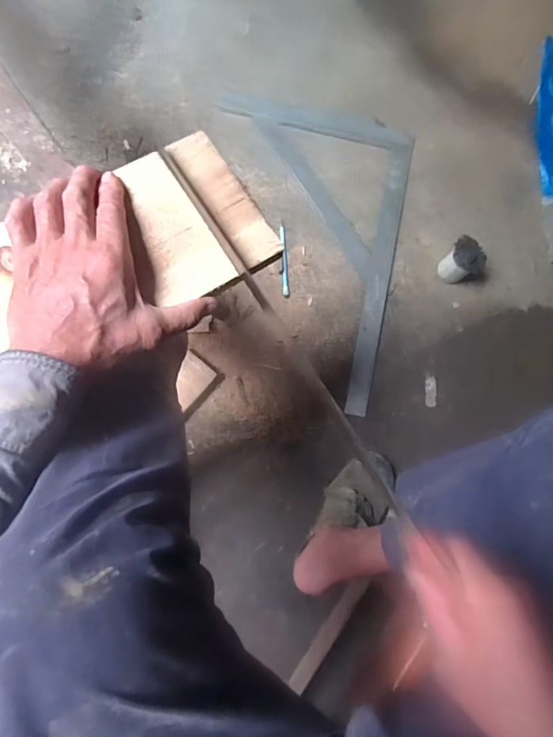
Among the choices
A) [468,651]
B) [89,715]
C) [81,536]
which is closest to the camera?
[89,715]

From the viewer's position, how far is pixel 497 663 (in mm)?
270

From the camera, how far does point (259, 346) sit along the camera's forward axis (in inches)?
33.64

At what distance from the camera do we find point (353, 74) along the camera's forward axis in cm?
92.0

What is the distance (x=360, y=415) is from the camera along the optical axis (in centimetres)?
83.9

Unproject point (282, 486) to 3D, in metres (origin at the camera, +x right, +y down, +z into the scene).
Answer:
(0.011, 0.218, 0.826)

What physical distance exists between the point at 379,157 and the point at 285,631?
93.6 centimetres

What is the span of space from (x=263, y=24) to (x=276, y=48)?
63mm

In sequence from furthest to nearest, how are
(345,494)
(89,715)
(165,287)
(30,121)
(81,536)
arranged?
(345,494), (30,121), (165,287), (81,536), (89,715)

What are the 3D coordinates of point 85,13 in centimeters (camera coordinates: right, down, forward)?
(-39.5, -73.5, 92.3)

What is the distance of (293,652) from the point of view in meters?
0.76

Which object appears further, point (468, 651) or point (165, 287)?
point (165, 287)

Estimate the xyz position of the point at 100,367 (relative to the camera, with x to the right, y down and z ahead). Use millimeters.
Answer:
(-124, -1, 312)

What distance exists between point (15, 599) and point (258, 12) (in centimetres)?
113.3

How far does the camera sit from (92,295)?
307 millimetres

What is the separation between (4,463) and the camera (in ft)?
0.83

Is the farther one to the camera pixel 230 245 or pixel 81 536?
pixel 230 245

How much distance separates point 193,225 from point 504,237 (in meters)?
0.78

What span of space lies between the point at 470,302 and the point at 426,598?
73.4 cm

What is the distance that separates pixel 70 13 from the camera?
0.92 metres

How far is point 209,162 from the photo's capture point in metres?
0.38

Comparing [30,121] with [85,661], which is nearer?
[85,661]

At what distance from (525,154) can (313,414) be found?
70.3cm
